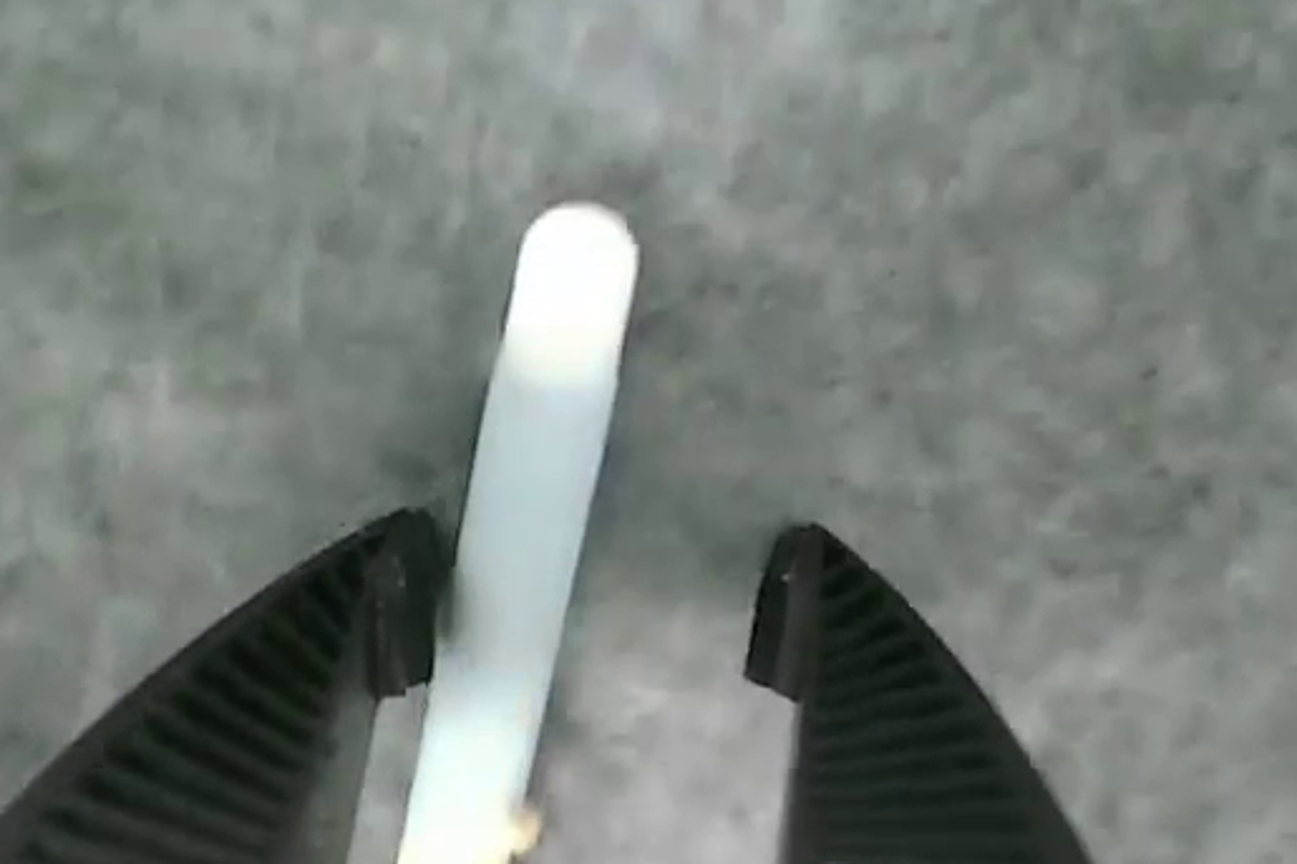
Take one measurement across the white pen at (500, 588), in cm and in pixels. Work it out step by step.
Actual size ≈ 1.3 cm
Edges: (452, 580), (568, 601)
Size in the image = √((568 − 452)² + (601 − 580)²) = 118 px
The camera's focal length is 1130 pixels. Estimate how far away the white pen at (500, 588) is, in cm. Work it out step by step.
Depth = focal length × actual size / size in the image = 1130 × 1.3 / 118 = 12.4 cm
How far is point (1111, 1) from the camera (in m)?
0.115
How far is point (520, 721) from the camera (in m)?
0.124
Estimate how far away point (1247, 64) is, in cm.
11.6
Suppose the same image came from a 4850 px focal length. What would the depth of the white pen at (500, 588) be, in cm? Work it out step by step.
Depth = focal length × actual size / size in the image = 4850 × 1.3 / 118 = 53.4 cm
